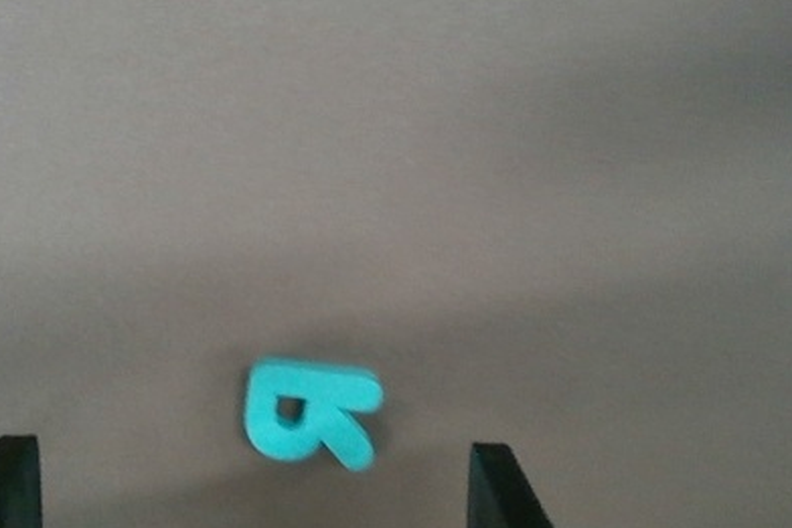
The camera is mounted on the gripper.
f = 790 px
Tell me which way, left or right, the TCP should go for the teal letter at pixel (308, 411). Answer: Right.
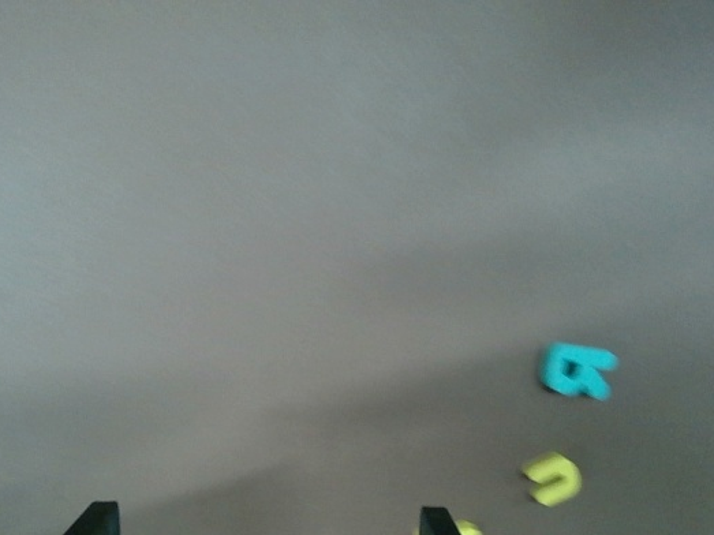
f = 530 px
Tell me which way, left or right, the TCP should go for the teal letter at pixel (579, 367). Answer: Right.
